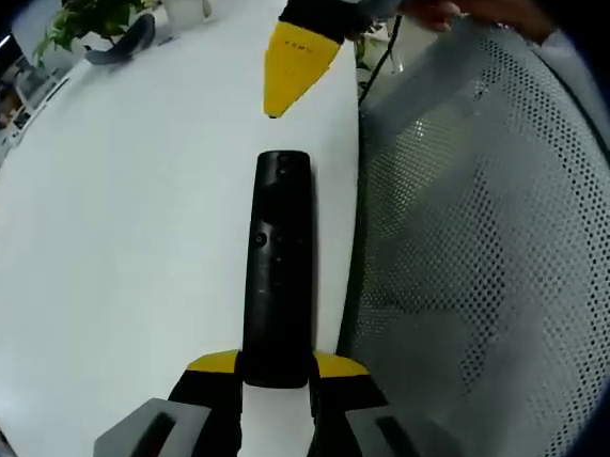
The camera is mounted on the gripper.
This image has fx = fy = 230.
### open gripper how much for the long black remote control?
The true width of the long black remote control is 3.4 cm.

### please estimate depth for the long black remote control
The distance from the camera to the long black remote control is 10.3 cm.

